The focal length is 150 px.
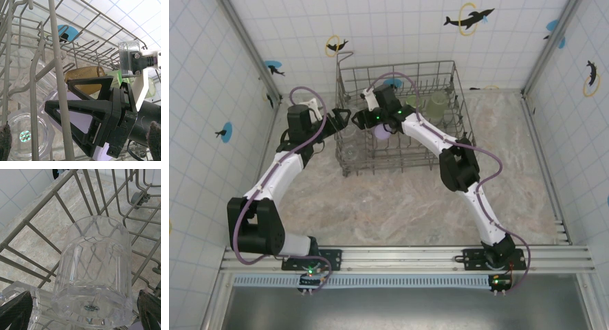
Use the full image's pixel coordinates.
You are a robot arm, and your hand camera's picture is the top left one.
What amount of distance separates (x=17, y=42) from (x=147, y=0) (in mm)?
385

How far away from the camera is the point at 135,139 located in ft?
0.592

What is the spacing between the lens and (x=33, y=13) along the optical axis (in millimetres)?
413

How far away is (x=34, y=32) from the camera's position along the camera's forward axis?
1.425 ft

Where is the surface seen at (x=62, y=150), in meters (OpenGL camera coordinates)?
(-0.042, -0.157, -0.323)

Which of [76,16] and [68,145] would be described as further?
[76,16]

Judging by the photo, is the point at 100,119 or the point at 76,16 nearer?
the point at 100,119

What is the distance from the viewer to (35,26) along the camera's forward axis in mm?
448

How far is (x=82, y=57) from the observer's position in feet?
1.751

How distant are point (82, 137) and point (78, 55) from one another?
1.289 ft

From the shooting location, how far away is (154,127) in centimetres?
8.8

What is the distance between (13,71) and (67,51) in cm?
21.5

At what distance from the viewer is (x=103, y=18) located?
18.14 inches

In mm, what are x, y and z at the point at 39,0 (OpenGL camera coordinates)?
(-111, 212, -384)

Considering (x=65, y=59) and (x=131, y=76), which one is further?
(x=65, y=59)

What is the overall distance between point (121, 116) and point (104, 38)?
435 mm

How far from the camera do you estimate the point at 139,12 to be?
458mm
